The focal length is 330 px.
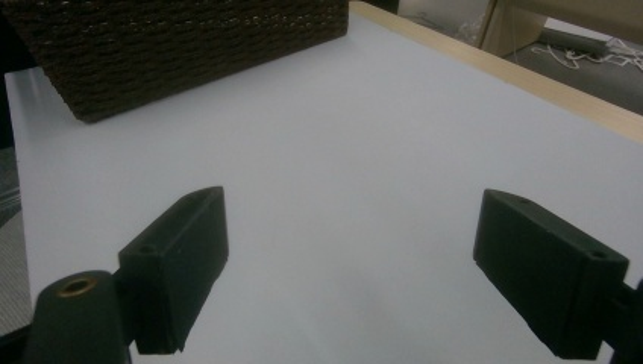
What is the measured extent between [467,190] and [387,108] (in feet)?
0.436

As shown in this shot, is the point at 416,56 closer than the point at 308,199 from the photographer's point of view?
No

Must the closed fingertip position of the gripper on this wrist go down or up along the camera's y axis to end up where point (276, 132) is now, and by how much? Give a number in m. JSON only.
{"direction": "up", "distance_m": 0.057}

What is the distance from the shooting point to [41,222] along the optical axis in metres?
0.265

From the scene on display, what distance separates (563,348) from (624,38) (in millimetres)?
1720

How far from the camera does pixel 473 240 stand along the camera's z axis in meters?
0.245

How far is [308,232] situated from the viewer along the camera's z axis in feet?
0.832

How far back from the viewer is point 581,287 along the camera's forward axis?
6.6 cm

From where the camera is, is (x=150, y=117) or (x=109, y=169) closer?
(x=109, y=169)

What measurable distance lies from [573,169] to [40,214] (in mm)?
462

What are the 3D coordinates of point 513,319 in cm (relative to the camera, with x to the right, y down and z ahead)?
(12.0, 8.6, 20.5)

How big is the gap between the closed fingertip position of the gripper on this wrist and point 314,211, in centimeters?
15.7

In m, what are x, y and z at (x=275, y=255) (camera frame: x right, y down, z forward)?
(-0.033, 0.053, 0.240)

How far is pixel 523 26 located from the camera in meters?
1.749

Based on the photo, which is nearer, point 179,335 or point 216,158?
point 179,335

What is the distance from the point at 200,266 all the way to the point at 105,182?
0.883ft

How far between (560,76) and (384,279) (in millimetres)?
1995

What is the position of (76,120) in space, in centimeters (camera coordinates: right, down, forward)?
(-26.7, -6.7, 35.7)

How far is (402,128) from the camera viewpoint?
34.0cm

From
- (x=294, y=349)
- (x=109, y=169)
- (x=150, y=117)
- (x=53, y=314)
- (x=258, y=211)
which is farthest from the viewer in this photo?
(x=150, y=117)

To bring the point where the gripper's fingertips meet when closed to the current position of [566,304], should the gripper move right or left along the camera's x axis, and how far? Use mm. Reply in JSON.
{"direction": "right", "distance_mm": 43}

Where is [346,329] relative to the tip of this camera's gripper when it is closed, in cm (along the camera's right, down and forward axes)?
(0.7, 8.4, 9.0)

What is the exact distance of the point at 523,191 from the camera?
0.911ft

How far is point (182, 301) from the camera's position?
0.235ft

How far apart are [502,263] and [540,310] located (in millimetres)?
15

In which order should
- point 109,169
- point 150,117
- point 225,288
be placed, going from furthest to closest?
point 150,117, point 109,169, point 225,288

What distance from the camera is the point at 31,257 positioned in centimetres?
24.2
